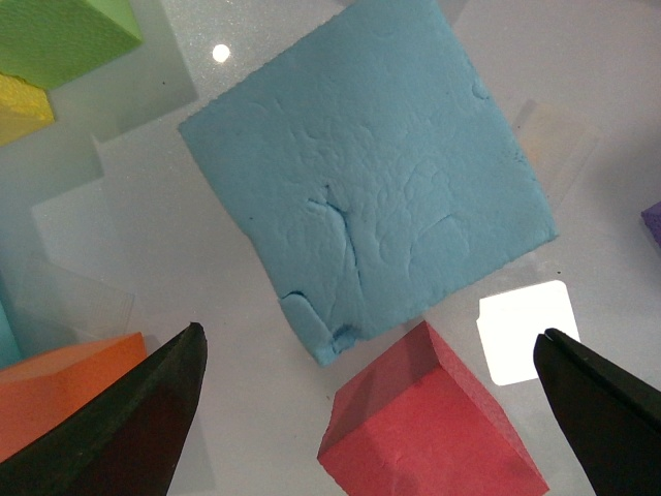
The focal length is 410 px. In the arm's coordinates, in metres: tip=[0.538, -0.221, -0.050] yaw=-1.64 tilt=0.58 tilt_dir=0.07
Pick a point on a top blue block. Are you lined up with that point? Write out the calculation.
Top blue block: at (366, 160)
Going straight down, the gripper lands at: (366, 340)
Gap right in the image ~ -0.001 m
Gap up in the image ~ 0.040 m
Image right, in the arm's axes = (cos(yaw), sin(yaw)) = (cos(-1.64), sin(-1.64)) = (-0.069, -0.998)
Image up, in the arm's axes = (-sin(yaw), cos(yaw)) = (0.998, -0.069)
Move = gap right * image right + gap up * image up = -0.001 * (-0.069, -0.998) + 0.040 * (0.998, -0.069) = (0.040, -0.002) m
Target = tip + move = (0.538, -0.221) + (0.040, -0.002) = (0.578, -0.223) m
Distance to move = sqrt(0.040**2 + (-0.002)**2) = 0.040 m
Lined up (within 0.02 m)? 0.040 >= 0.02, so no
